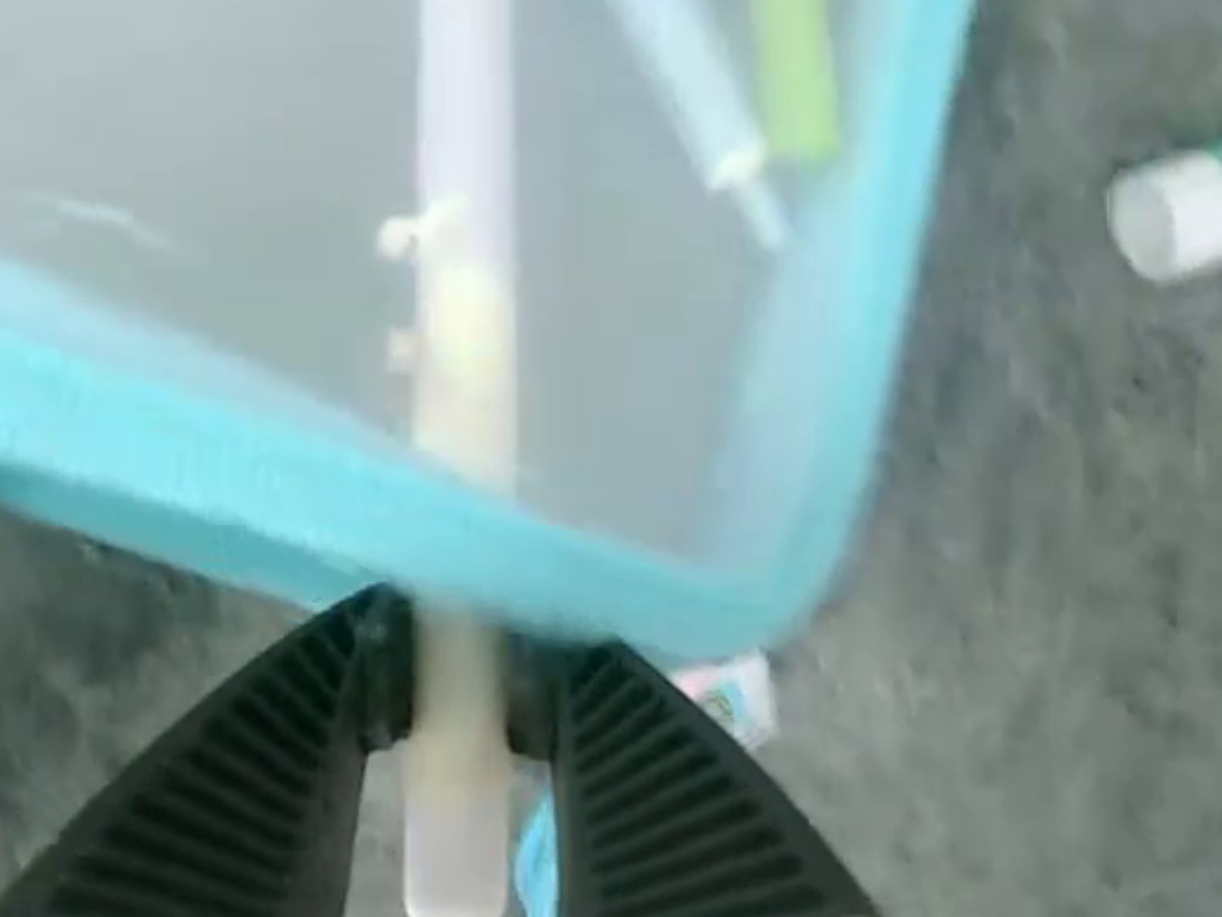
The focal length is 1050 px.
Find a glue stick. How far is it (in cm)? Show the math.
Position in the image: (1185, 212)
Endpoints: (1176, 155), (1209, 270)
Size in the image = √((1209 − 1176)² + (270 − 155)²) = 120 px
Physical size ≈ 2.2 cm
Distance from the camera = focal length × physical size ÷ size in the image = 1050 × 2.2 ÷ 120 = 19.2 cm
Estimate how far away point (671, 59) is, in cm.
19.0
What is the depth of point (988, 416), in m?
0.208
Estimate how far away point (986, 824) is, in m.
0.229
